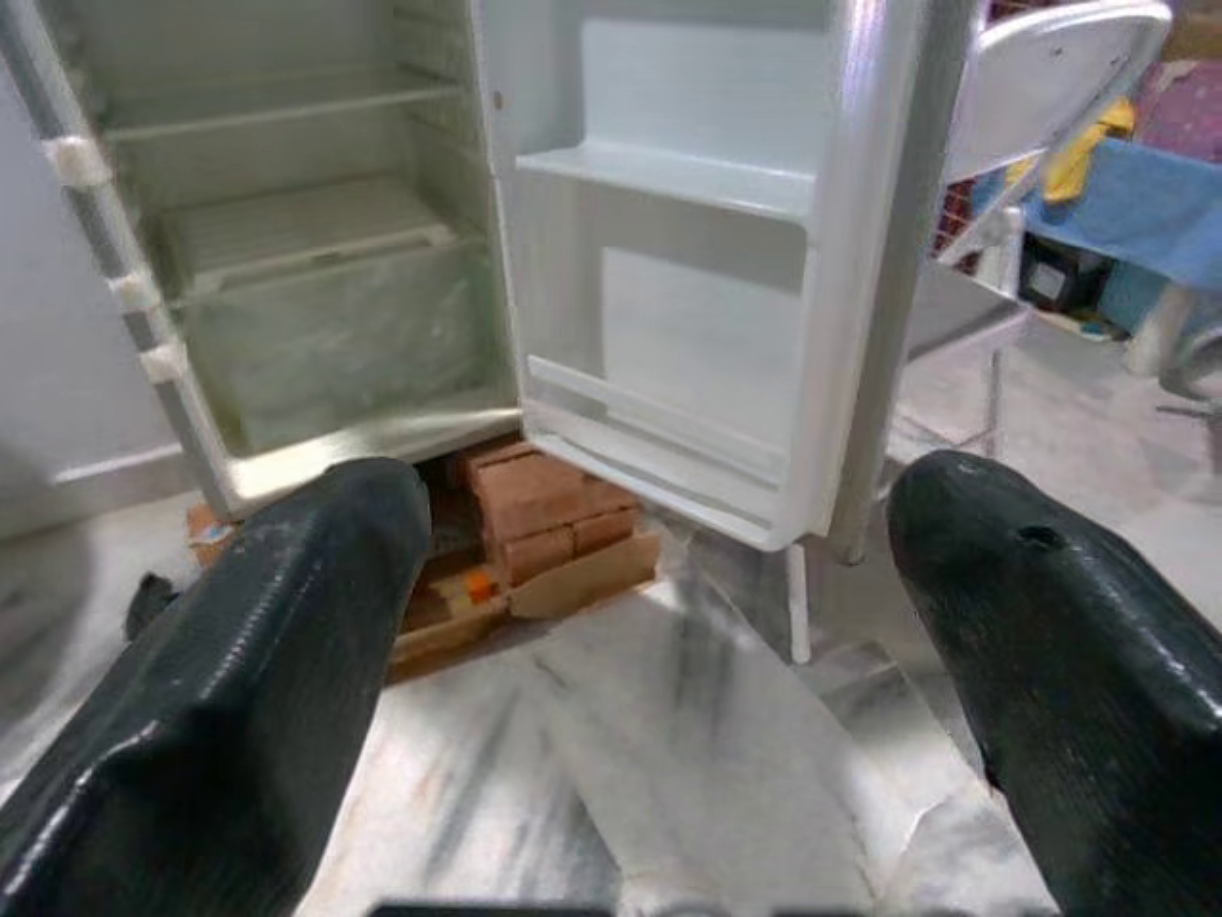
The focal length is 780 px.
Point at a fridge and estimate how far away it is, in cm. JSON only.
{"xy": [625, 230], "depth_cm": 80.1}
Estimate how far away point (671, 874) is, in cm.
82.4
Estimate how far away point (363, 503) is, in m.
0.08
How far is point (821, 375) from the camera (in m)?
0.68
